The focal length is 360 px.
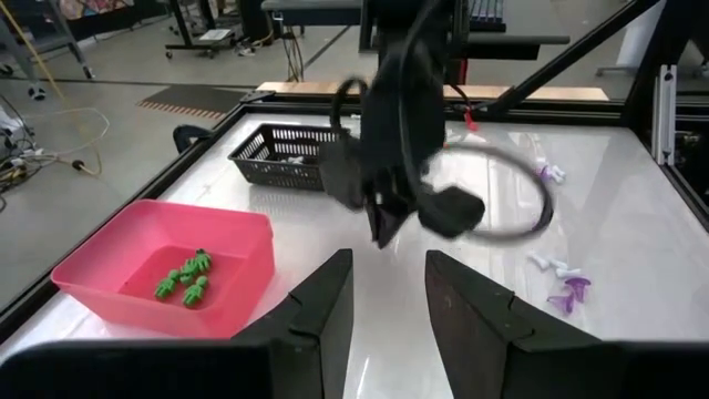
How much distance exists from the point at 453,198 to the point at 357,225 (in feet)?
0.563

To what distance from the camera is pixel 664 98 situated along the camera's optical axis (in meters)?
0.529

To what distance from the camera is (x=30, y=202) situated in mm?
2048

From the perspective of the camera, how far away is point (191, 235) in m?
0.431

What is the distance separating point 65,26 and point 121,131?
1.936m

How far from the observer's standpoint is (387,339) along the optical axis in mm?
334

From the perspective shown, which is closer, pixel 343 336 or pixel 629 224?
pixel 343 336

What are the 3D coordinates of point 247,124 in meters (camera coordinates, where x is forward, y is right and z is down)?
(0.711, -0.218, -0.155)

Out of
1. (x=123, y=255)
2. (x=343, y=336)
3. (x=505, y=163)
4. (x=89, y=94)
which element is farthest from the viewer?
(x=89, y=94)

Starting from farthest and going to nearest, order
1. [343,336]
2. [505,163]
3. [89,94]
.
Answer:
[89,94] → [505,163] → [343,336]

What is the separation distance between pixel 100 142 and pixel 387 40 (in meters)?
2.989

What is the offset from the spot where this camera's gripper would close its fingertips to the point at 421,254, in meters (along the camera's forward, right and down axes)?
(0.304, 0.063, 0.040)

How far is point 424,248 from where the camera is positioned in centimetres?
41.9

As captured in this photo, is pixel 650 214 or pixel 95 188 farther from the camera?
pixel 95 188

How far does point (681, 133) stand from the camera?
581mm

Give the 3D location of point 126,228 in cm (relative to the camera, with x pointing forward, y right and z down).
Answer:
(41.1, -26.7, 3.0)

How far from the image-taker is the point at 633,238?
0.406m

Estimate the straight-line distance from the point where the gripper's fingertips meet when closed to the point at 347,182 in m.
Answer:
0.196

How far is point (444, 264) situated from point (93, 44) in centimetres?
623.7

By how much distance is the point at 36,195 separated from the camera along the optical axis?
209.4 centimetres

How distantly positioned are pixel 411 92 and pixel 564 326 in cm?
19.5

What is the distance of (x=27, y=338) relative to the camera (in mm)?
362

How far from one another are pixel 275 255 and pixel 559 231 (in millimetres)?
341

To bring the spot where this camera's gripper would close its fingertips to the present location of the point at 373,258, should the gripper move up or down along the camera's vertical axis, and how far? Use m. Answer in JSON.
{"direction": "down", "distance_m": 0.045}

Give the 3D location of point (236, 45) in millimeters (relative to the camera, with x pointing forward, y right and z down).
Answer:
(4144, -1408, -1821)

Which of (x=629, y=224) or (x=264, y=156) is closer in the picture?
(x=629, y=224)

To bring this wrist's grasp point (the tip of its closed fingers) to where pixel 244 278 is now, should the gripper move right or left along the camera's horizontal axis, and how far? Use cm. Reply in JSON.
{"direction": "left", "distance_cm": 11.6}
